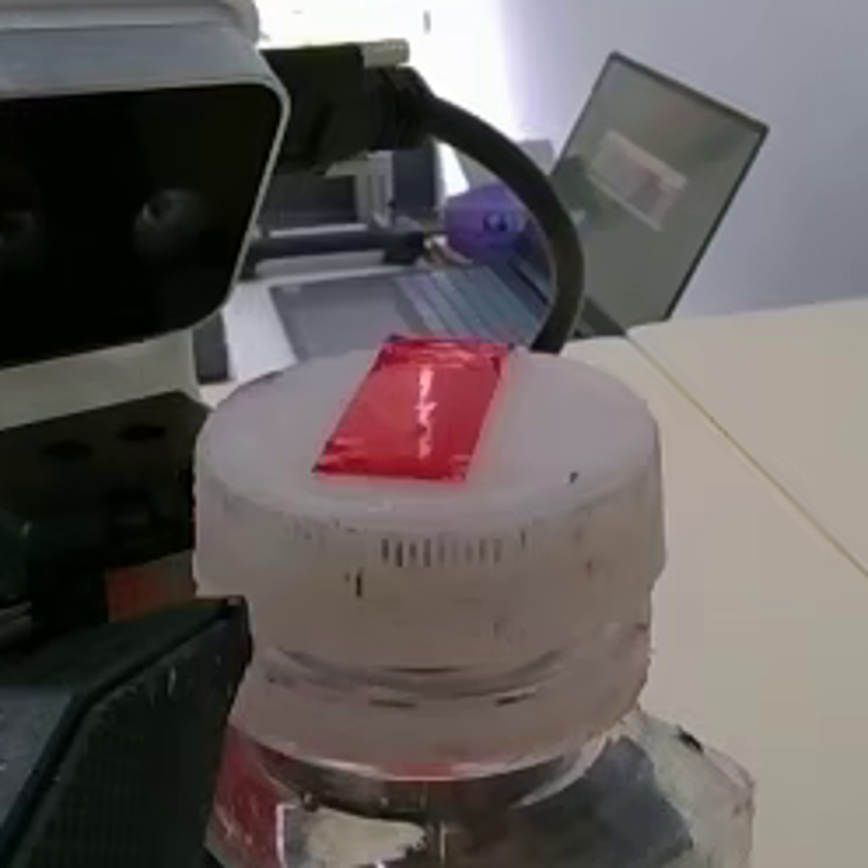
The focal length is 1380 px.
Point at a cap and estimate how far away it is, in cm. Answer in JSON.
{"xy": [463, 617], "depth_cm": 10.4}
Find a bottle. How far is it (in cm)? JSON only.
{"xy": [495, 859], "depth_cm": 11.5}
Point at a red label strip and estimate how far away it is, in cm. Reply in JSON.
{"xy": [418, 414], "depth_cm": 12.2}
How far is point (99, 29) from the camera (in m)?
0.137
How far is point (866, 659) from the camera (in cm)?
46.8
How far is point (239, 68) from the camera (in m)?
0.140
